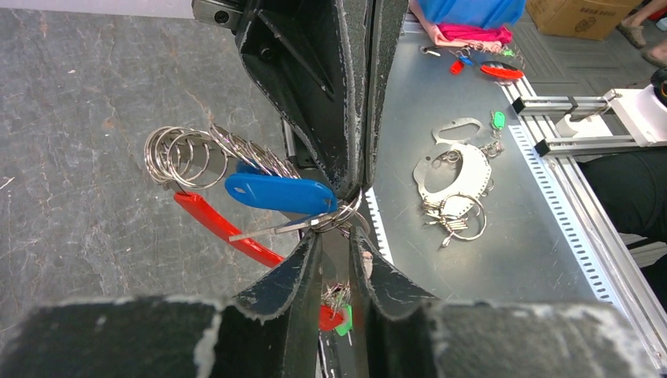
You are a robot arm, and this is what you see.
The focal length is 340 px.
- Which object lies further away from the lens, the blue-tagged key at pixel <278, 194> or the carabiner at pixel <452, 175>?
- The carabiner.
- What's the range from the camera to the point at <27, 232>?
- 42.2 centimetres.
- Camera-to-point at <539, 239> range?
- 58.6 centimetres.
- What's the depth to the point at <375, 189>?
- 56.3 centimetres.
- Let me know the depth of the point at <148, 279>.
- 42.7 centimetres.
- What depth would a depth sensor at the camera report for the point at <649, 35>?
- 278.3 centimetres.
